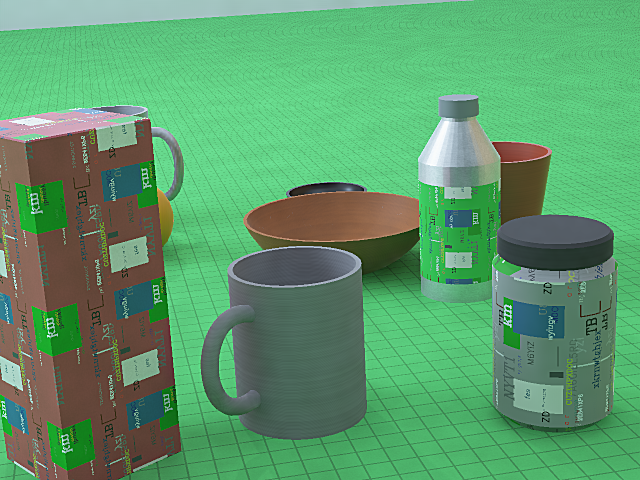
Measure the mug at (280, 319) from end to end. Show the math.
Physical size: about 11.8 cm
Endpoints: (278, 248), (286, 439)
Size in the image = sqrt((286 - 278)^2 + (439 - 248)^2) = 191 px
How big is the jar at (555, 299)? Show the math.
Physical size: about 12.3 cm
Endpoints: (555, 215), (555, 431)
Size in the image = 431 - 215 = 216 px
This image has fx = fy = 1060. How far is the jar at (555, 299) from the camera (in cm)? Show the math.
Depth = focal length * physical size / size in the image = 1060 * 12.3 / 216 = 60.4 cm
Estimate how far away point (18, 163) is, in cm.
50.3
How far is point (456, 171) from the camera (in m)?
0.775
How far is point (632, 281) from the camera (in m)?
0.833
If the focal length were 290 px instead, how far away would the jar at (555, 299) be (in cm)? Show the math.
Depth = focal length * physical size / size in the image = 290 * 12.3 / 216 = 16.5 cm
